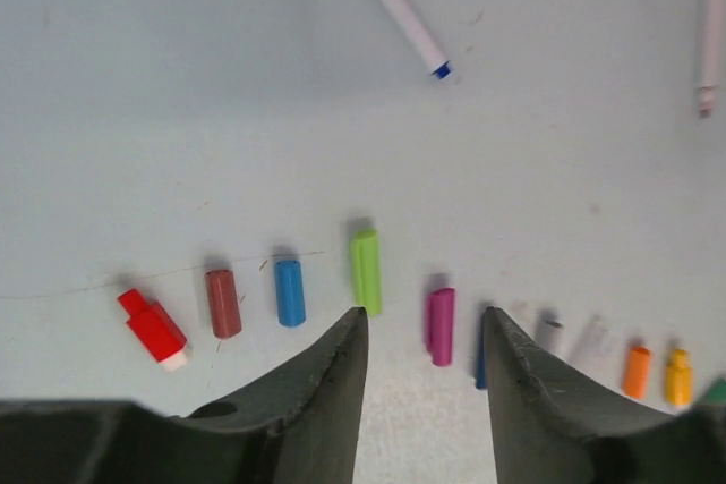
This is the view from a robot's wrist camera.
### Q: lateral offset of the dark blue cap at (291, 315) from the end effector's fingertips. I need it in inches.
left: 2.6

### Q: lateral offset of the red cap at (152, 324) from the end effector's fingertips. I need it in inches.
left: 4.8

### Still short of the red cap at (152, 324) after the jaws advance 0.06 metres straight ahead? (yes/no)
no

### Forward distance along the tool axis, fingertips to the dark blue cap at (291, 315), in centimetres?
4.7

